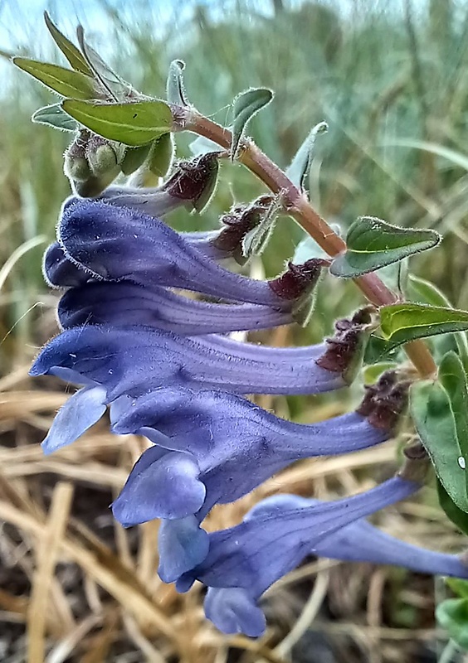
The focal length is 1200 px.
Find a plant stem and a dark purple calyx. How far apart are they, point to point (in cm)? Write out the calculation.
Plant stem: at (301, 215), depth ~ 9.1 cm
Dark purple calyx: at (348, 344), depth ~ 9.4 cm
Offset across the image ~ 1.1 cm
Depth offset = 9.4 - 9.1 = 0.3 cm
Total distance = sqrt(offset across the image**2 + depth offset**2) = sqrt(1.1**2 + 0.3**2) = 1.1 cm
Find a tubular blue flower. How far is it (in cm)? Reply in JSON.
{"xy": [180, 362], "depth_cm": 9.0}
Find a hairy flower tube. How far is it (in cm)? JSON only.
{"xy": [221, 457], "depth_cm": 8.7}
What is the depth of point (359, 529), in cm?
11.0
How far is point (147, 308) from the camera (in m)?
0.09
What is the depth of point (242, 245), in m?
0.09
